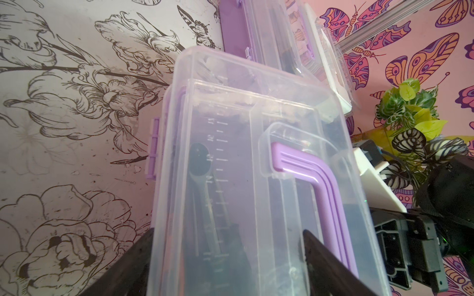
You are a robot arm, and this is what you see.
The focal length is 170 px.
the purple latch seen at (x=302, y=169) lateral offset from jaws	right 56 mm
gripper approach distance the purple latch seen at (x=302, y=169)	43 mm
the purple latch seen at (x=302, y=169) vert. offset from the tool axis, wrist cam	up 15 mm
